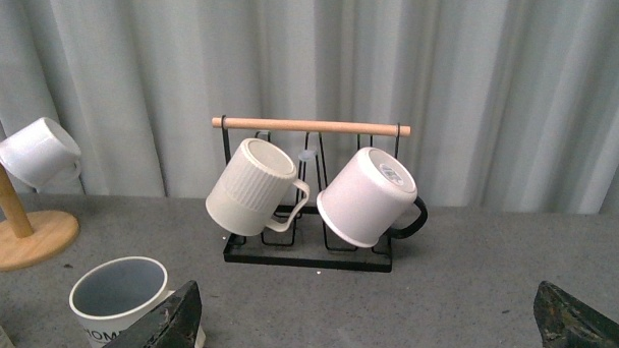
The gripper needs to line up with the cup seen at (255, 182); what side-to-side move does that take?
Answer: For the cup seen at (255, 182): 9.0 centimetres to the left.
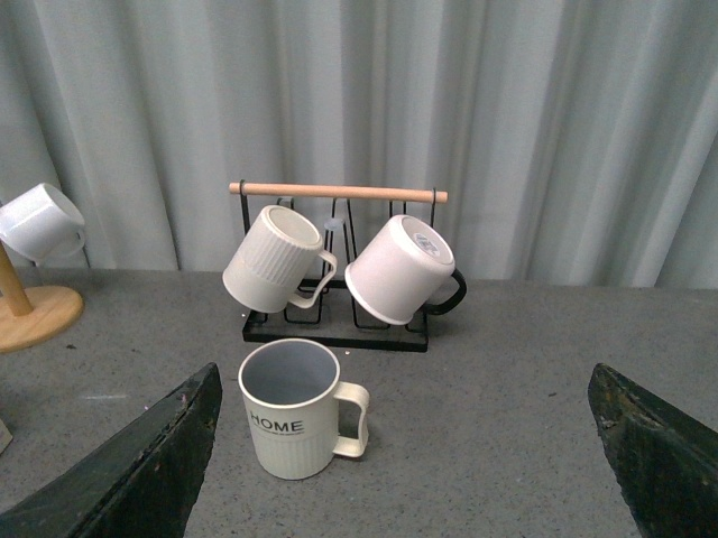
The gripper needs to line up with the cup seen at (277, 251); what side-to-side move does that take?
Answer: For the cup seen at (277, 251): 9.4 centimetres to the left.
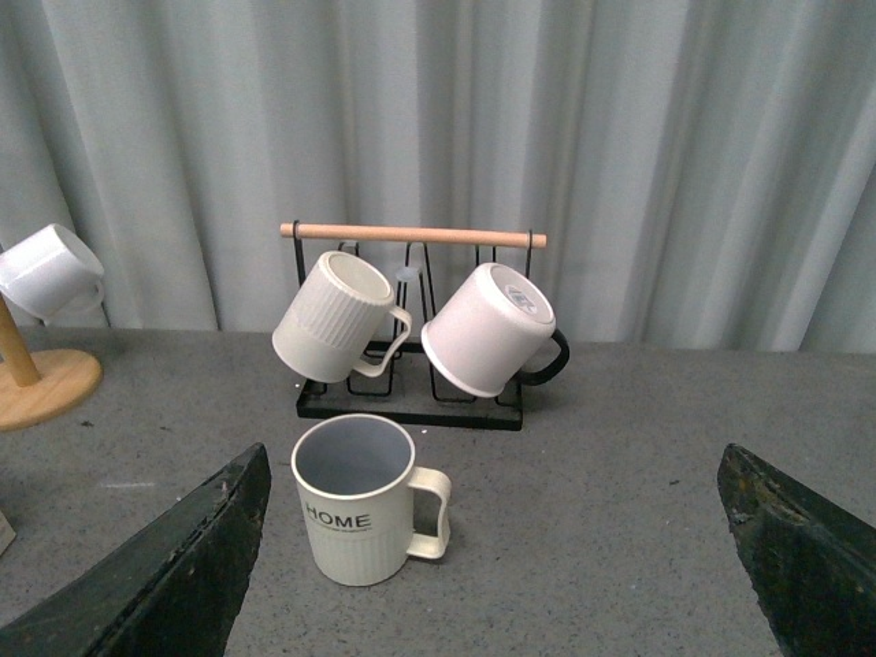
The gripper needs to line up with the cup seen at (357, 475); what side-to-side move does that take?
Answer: For the cup seen at (357, 475): 7.4 centimetres to the left.
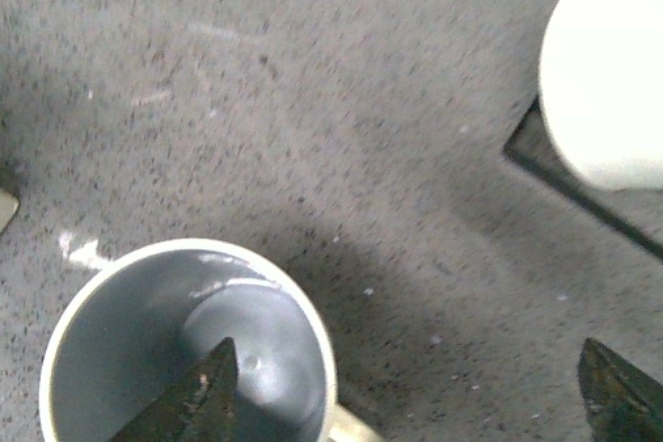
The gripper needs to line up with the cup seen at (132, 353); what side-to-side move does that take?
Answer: For the cup seen at (132, 353): 8.3 centimetres to the left.
